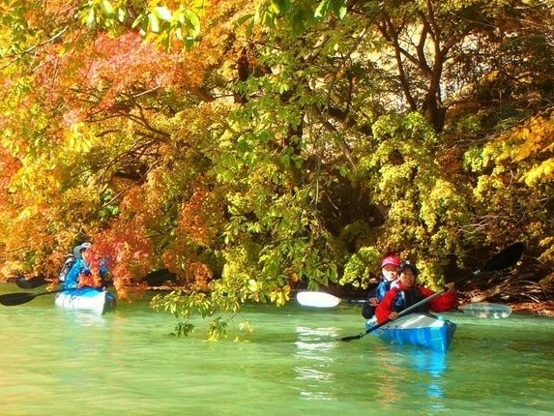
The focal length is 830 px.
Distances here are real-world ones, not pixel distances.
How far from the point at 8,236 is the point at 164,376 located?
6.82 meters

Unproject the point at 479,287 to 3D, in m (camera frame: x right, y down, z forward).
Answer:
(4.00, 1.58, 16.57)

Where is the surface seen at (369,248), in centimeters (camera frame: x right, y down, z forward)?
(167, 72, 1501)

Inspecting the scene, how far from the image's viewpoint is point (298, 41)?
6.88 meters

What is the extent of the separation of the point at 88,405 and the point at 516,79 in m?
12.1

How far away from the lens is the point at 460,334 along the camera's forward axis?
11.7 metres

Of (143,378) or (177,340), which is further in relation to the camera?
(177,340)

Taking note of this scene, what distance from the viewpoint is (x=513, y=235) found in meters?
15.0

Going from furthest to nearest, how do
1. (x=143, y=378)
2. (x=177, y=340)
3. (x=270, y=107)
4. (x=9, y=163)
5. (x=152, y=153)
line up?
(x=152, y=153), (x=9, y=163), (x=177, y=340), (x=143, y=378), (x=270, y=107)

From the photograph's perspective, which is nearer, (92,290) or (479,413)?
(479,413)

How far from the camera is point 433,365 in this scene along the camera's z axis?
8.73m

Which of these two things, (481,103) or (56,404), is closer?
(56,404)

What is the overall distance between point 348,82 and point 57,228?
250 inches

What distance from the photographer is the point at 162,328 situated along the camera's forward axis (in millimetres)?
11967

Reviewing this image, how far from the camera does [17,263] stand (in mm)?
13840

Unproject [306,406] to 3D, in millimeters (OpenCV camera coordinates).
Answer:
(231, 1530, 6427)

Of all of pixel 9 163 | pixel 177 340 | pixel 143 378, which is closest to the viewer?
pixel 143 378

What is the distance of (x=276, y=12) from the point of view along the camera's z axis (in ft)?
11.9

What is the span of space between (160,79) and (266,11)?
9253mm

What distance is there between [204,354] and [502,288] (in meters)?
8.39

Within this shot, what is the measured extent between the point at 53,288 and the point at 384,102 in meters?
8.03

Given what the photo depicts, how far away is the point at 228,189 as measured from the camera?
1486 cm

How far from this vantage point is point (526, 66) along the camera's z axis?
16009mm
